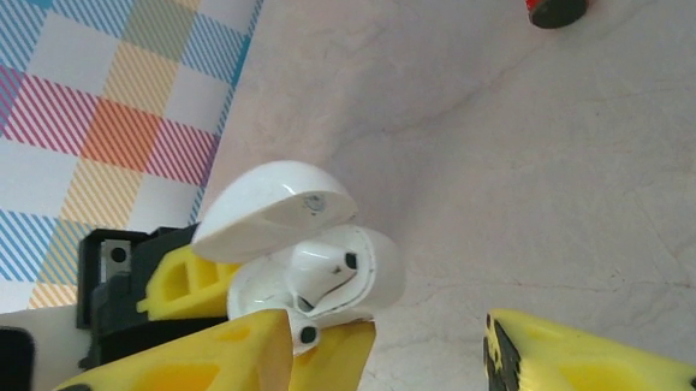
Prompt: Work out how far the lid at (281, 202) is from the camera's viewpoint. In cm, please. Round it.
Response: Looks like 11 cm.

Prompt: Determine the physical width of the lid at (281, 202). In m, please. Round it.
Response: roughly 0.02 m

